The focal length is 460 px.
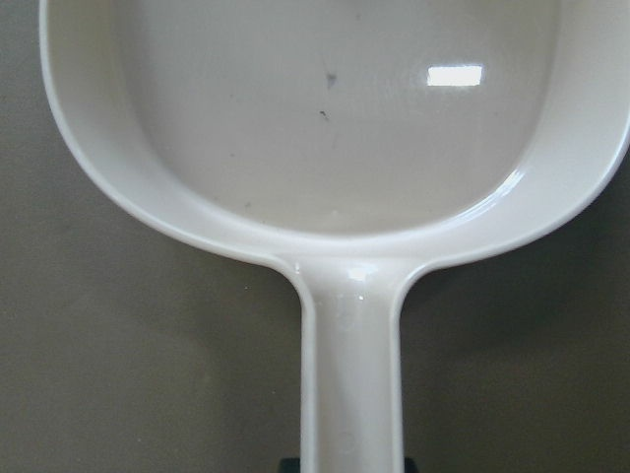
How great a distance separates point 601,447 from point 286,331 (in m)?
0.16

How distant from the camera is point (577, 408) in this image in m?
0.21

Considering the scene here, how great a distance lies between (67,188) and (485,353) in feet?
0.68

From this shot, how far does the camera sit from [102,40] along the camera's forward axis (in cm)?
19.8

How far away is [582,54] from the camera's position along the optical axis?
0.656 ft

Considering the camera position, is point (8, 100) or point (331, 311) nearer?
point (331, 311)

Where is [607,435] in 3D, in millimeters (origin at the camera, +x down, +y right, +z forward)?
(92, 138, 214)

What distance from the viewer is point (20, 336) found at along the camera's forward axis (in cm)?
20.2

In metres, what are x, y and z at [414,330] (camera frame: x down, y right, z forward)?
(0.042, 0.046, 0.212)

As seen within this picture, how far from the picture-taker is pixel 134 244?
0.679 ft

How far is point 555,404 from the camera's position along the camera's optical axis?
21.4 centimetres

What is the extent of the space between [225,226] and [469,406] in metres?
0.14

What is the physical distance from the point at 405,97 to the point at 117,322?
16.4cm

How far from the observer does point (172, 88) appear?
205 mm

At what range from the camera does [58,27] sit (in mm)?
180

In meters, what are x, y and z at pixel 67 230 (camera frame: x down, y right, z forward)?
(-0.004, -0.111, 0.206)

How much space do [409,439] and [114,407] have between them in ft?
0.44

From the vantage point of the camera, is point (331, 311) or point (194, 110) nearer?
point (331, 311)

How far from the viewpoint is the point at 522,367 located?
214mm

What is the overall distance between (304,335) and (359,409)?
1.02 inches
